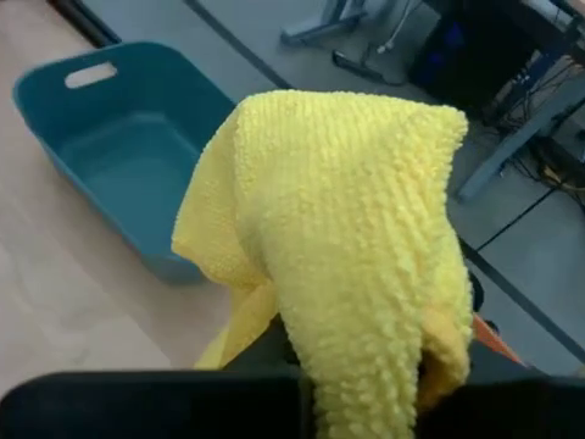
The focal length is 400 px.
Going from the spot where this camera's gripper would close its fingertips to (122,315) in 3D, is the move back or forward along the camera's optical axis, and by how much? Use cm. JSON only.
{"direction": "forward", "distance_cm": 20.6}

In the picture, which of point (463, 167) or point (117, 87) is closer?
point (117, 87)

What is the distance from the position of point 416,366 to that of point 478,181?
208.8cm

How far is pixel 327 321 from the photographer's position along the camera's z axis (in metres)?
0.062

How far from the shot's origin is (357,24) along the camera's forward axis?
2412 mm

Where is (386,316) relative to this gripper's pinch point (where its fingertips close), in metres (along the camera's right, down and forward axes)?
(-0.003, -0.004, -0.049)

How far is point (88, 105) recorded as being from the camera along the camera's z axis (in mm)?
357

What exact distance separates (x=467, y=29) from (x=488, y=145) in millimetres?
653

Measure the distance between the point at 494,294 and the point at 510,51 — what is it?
1.249 meters

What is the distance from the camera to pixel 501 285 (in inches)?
66.05

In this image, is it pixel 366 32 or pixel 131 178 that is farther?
pixel 366 32

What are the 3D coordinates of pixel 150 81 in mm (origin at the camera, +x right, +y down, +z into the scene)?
(-134, -131, 384)

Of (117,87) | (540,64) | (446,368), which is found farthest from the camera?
(540,64)

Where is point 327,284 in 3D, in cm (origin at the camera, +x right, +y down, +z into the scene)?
(0.6, 1.1, 6.4)

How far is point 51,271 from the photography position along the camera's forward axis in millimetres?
315

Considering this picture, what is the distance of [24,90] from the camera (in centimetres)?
30.1

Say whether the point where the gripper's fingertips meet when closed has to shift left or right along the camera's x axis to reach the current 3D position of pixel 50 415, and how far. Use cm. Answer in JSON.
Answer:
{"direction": "left", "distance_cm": 4.0}

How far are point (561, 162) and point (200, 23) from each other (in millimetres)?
2145

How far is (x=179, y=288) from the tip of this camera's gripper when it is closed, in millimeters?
260

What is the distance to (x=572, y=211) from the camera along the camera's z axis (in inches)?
84.52

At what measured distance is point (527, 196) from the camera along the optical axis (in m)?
2.076

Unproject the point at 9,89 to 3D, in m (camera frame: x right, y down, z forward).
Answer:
(-0.266, -0.122, 0.388)

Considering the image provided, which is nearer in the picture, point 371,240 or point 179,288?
point 371,240

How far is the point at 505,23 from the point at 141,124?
6.976 ft

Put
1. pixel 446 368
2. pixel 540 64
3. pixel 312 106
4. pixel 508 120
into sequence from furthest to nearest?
1. pixel 508 120
2. pixel 540 64
3. pixel 312 106
4. pixel 446 368

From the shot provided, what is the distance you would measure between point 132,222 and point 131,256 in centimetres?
3.4

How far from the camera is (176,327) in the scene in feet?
1.055
